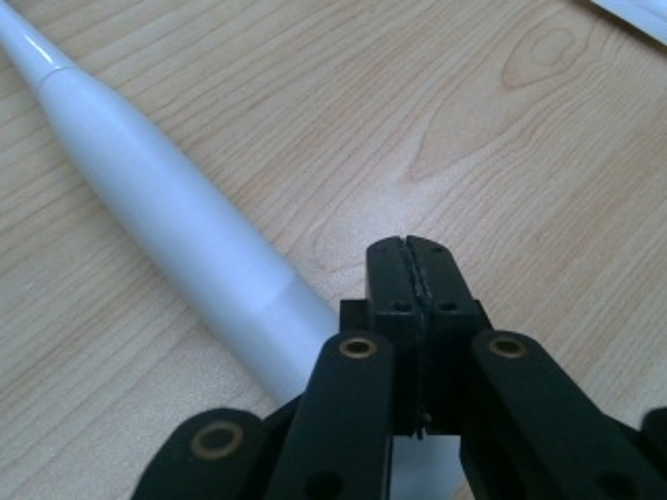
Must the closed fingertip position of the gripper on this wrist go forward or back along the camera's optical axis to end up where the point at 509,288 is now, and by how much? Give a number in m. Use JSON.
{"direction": "forward", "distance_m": 0.019}

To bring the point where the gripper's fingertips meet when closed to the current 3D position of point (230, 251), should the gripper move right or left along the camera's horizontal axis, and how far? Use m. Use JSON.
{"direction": "left", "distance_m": 0.042}

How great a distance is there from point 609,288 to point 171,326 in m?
0.128

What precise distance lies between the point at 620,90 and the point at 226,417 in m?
0.182

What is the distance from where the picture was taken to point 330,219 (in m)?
0.138

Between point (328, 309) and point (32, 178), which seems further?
point (32, 178)

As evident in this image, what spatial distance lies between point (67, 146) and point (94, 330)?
53mm

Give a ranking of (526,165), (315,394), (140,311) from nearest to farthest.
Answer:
1. (315,394)
2. (140,311)
3. (526,165)

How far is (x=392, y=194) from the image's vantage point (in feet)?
0.468

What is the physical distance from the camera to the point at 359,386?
0.063 meters

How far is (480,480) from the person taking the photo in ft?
0.228

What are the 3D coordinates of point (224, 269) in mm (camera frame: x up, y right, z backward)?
(-5, -27, -116)

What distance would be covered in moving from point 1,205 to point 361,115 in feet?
0.370

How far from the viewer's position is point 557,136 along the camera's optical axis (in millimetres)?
156

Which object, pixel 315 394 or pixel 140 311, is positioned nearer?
pixel 315 394

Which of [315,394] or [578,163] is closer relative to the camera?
[315,394]

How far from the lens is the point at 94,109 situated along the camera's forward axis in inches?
5.18

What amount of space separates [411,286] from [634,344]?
0.087 m

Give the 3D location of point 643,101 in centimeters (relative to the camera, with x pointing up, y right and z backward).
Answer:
(5.7, 11.8, -16.5)

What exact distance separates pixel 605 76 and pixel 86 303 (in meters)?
0.195

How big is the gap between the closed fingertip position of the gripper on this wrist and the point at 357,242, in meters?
0.026

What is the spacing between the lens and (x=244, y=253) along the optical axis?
0.390ft

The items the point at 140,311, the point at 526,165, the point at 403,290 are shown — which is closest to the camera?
the point at 403,290

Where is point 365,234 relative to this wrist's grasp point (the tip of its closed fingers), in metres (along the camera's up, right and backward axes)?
(0.012, -0.006, -0.024)

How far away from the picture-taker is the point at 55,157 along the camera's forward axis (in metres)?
0.143

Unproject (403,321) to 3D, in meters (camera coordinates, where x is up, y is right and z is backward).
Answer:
(-0.012, 0.012, -0.076)

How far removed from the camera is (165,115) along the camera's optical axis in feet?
0.494
